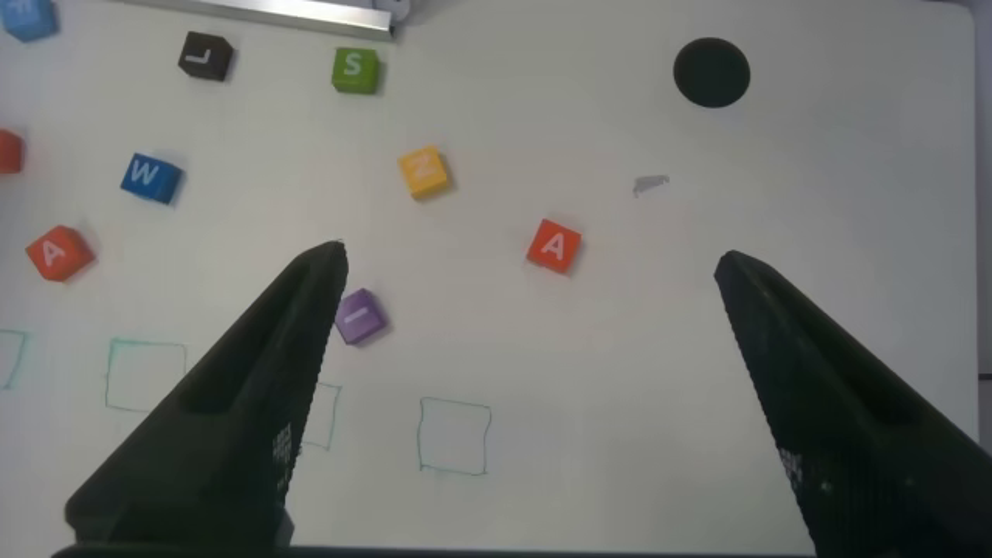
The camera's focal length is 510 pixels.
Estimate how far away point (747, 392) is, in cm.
35.5
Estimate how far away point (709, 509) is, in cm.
34.3
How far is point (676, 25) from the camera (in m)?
0.397
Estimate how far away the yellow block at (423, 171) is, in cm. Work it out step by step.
True span ≈ 3.4 cm
Opposite edges: (415, 151), (432, 193)
Apparent span = √((432 - 415)² + (193 - 151)²) = 45 px
Depth = focal length × true span / apparent span = 510 × 3.4 / 45 = 38.5 cm
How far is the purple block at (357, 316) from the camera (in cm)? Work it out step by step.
True span ≈ 3.1 cm
Opposite edges: (338, 327), (377, 305)
Apparent span = √((377 - 338)² + (327 - 305)²) = 45 px
Depth = focal length × true span / apparent span = 510 × 3.1 / 45 = 35.1 cm
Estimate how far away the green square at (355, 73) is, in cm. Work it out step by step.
True span ≈ 3.3 cm
Opposite edges: (354, 91), (357, 48)
Apparent span = √((357 - 354)² + (91 - 48)²) = 43 px
Depth = focal length × true span / apparent span = 510 × 3.3 / 43 = 39.1 cm
